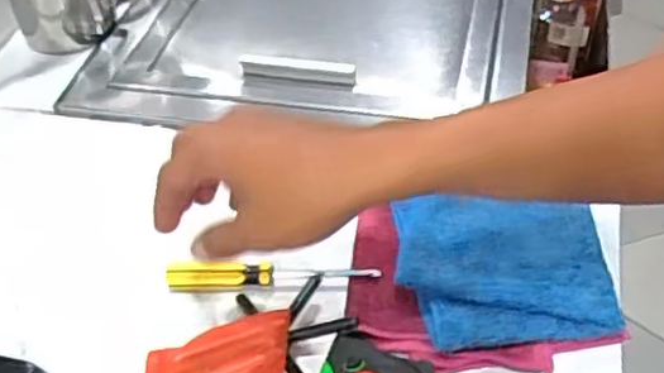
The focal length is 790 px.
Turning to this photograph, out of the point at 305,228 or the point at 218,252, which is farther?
the point at 218,252

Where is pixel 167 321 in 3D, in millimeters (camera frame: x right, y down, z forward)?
(-110, 91, 543)

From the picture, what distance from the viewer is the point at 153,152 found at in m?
0.665

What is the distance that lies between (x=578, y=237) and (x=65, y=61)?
0.496 metres

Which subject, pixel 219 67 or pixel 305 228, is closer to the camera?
pixel 305 228

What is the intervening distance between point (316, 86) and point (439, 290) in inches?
9.97

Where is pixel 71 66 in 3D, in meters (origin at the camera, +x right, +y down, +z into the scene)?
(-0.241, -0.112, 0.755)

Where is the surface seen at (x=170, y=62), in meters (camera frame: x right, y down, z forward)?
(-0.145, -0.112, 0.725)

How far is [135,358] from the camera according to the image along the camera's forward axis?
525 millimetres

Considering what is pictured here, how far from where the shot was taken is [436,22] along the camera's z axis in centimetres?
76.5

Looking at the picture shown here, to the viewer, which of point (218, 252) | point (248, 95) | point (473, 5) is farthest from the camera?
point (473, 5)

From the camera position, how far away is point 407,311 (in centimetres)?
52.5

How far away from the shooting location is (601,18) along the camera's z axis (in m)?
1.029

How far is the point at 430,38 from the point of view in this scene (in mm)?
743

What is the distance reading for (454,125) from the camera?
0.399 m

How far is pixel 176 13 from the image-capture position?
33.18 inches

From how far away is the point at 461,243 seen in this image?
54.5 centimetres

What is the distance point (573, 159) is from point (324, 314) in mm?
208

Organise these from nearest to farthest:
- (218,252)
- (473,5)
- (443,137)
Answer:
(443,137) → (218,252) → (473,5)

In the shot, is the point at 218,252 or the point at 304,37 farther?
the point at 304,37

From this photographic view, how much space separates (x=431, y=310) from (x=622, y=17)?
200.0 cm

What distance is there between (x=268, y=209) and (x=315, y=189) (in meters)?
0.026

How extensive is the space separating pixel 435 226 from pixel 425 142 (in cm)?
16.6
